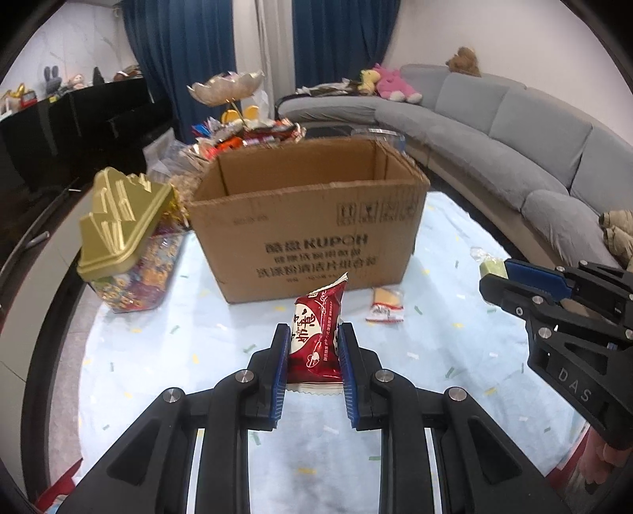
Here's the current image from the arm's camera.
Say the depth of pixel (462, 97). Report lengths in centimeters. Somewhere near 127.4 centimeters.
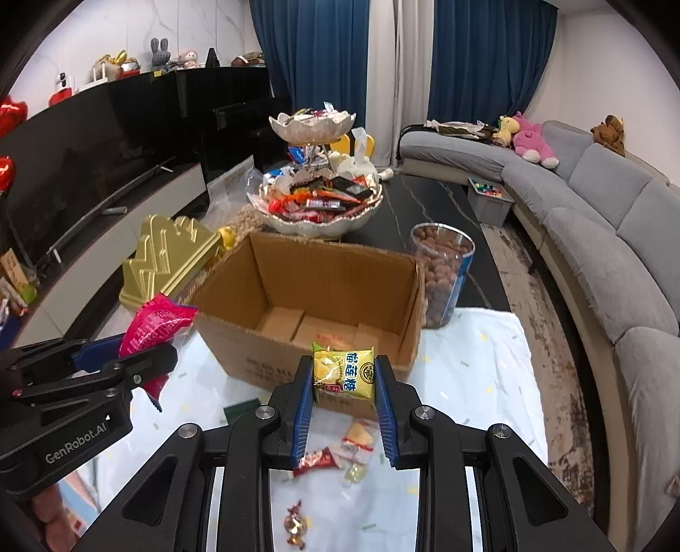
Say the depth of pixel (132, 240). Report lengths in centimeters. Somewhere near 100.8 centimeters.
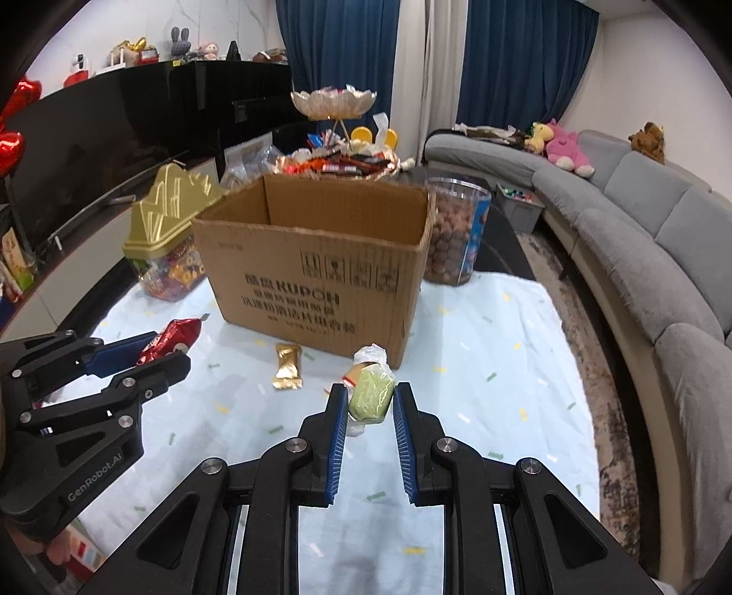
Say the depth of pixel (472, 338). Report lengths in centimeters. Somewhere near 33.7 centimeters.
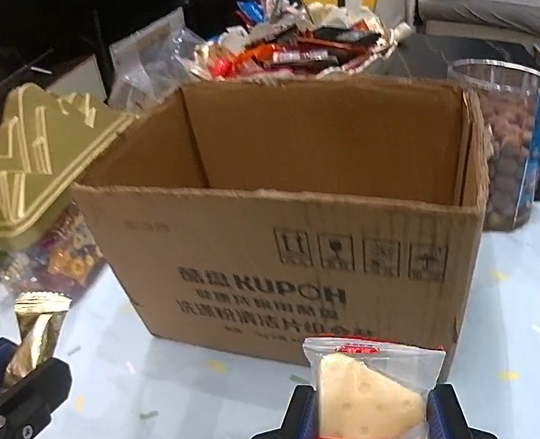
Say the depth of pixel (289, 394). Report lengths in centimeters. Somewhere near 27.4 centimeters.
